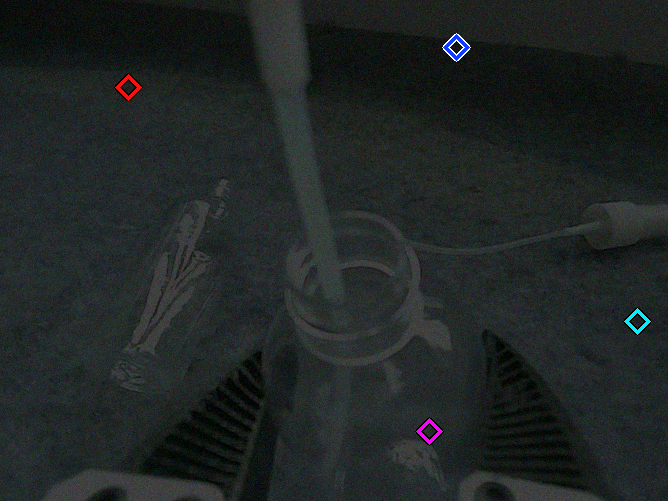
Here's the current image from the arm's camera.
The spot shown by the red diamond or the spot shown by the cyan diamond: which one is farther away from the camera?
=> I think the spot shown by the red diamond.
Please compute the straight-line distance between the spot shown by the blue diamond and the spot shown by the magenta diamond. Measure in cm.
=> Somewhere around 37.6 cm.
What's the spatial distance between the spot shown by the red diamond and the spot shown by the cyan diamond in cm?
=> ~39.6 cm
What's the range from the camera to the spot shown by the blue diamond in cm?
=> Roughly 39.8 cm.
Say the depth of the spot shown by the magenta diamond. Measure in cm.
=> Looks like 9.4 cm.
